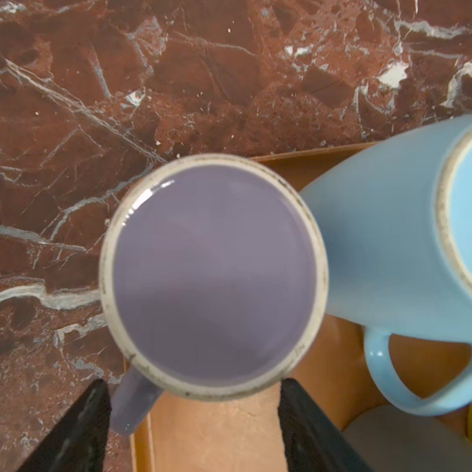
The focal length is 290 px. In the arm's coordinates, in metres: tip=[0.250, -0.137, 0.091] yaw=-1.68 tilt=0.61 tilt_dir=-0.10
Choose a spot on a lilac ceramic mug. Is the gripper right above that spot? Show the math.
Lilac ceramic mug: pixel (214, 268)
Spot straight below the gripper: (191, 399)
Offset right in the picture ≈ 0.007 m
Offset up in the picture ≈ 0.039 m
Picture right, in the arm's axes = (cos(yaw), sin(yaw)) = (cos(-1.68), sin(-1.68)) = (-0.109, -0.994)
Picture up, in the arm's axes = (-sin(yaw), cos(yaw)) = (0.994, -0.109)
Move = offset right × picture right + offset up × picture up = 0.007 × (-0.109, -0.994) + 0.039 × (0.994, -0.109) = (0.038, -0.011) m
New position = tip + move = (0.250, -0.137) + (0.038, -0.011) = (0.288, -0.148) m
Distance to move = √(0.038² + (-0.011)²) = 0.040 m
Lined up (within 0.02 m)? 0.040 ≥ 0.02, so no
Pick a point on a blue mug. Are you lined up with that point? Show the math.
Blue mug: pixel (462, 217)
Spot straight below the gripper: (191, 399)
Offset right in the picture ≈ 0.072 m
Offset up in the picture ≈ 0.050 m
Picture right, in the arm's axes = (cos(yaw), sin(yaw)) = (cos(-1.68), sin(-1.68)) = (-0.109, -0.994)
Picture up, in the arm's axes = (-sin(yaw), cos(yaw)) = (0.994, -0.109)
Move = offset right × picture right + offset up × picture up = 0.072 × (-0.109, -0.994) + 0.050 × (0.994, -0.109) = (0.042, -0.077) m
New position = tip + move = (0.250, -0.137) + (0.042, -0.077) = (0.292, -0.214) m
Distance to move = √(0.042² + (-0.077)²) = 0.088 m
Lined up (within 0.02 m)? 0.088 ≥ 0.02, so no
